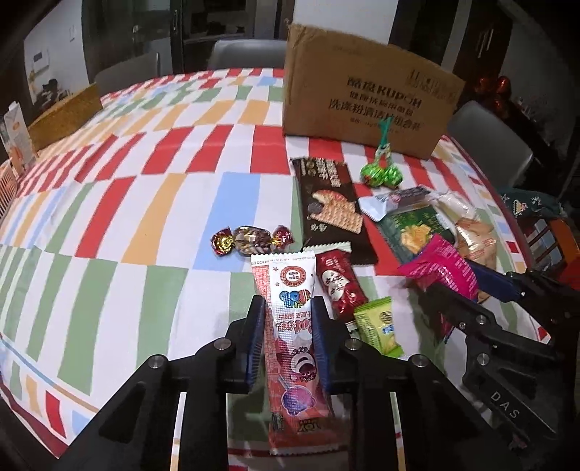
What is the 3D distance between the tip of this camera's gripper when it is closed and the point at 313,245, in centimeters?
4.9

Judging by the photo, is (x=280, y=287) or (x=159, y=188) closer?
(x=280, y=287)

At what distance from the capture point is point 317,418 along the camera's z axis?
0.085 metres

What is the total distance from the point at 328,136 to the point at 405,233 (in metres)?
0.166

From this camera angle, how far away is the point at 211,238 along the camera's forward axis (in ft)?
0.550

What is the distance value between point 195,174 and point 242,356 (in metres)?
0.194

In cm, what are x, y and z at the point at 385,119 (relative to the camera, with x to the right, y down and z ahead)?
(12.6, -16.4, 23.4)

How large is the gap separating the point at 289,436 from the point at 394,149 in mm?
338

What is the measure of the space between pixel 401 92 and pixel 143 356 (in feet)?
1.177

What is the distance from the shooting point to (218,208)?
7.34 inches

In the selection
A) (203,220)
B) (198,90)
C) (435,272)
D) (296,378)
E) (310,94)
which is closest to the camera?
(296,378)

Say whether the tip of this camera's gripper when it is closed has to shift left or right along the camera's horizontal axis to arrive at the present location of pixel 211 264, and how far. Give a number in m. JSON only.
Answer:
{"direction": "left", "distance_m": 0.056}

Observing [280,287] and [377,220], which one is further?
[377,220]

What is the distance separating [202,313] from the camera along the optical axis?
0.136 m

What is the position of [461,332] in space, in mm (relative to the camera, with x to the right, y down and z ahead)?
(150, 74, 138)

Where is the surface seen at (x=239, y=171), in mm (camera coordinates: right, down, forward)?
(-49, -77, 216)

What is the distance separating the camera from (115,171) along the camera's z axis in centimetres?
20.9

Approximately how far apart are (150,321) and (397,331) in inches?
6.85

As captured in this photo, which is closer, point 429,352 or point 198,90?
point 429,352

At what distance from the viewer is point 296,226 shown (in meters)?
0.183

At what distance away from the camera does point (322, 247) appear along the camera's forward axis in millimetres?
157

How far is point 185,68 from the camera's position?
107.5 centimetres

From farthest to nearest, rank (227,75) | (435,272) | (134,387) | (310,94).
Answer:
(227,75) > (310,94) > (435,272) > (134,387)

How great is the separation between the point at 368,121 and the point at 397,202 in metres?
0.127

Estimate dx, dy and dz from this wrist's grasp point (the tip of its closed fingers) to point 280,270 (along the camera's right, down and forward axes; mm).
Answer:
(-4, -20, 3)

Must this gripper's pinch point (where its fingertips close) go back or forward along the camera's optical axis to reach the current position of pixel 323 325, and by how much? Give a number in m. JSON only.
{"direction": "back", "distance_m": 0.038}

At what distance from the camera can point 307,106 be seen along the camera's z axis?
0.228 metres
